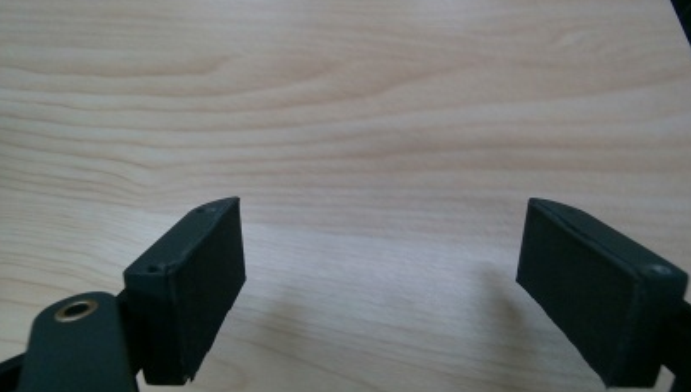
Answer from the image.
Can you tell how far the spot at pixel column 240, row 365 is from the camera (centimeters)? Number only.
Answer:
10.8
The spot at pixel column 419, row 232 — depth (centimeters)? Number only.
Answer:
12.3
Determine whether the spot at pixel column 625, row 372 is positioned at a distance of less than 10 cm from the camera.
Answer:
Yes.
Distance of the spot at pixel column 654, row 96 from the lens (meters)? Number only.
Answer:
0.142
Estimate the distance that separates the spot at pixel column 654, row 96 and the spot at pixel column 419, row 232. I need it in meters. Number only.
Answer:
0.111
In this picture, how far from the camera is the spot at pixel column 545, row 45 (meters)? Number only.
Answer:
0.160
